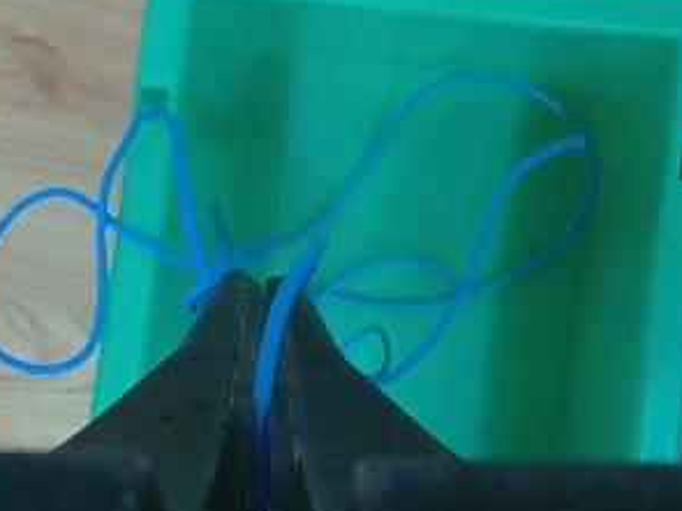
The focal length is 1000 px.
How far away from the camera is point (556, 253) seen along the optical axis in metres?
0.280

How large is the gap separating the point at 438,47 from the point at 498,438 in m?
0.110

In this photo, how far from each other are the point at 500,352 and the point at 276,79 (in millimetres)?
98

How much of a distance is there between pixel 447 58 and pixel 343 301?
0.074 metres

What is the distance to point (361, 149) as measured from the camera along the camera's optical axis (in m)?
0.281

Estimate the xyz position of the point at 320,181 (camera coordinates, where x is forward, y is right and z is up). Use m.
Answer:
(0.282, -0.006, 0.021)

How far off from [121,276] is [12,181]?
10.0 centimetres

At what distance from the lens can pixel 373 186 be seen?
28.1 cm

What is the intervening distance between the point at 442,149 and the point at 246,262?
0.208 feet

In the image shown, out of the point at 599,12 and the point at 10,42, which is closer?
the point at 599,12

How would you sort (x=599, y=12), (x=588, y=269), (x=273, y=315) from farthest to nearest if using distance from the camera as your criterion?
(x=588, y=269), (x=599, y=12), (x=273, y=315)

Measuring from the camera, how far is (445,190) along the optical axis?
28.0cm

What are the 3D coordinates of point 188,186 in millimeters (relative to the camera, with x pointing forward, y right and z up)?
(215, -34, 15)

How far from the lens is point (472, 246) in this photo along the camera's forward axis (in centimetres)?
28.1

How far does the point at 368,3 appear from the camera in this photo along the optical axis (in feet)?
0.663

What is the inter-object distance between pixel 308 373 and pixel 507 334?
0.609ft

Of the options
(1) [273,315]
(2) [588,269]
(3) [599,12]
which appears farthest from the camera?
(2) [588,269]

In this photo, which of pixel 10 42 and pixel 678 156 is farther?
pixel 10 42

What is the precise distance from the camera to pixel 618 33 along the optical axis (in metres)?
0.201

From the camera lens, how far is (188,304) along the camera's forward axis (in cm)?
22.4

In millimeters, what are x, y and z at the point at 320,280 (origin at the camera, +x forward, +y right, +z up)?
(283, -6, -7)

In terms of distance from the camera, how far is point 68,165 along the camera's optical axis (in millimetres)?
288

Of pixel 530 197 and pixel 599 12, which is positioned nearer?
pixel 599 12
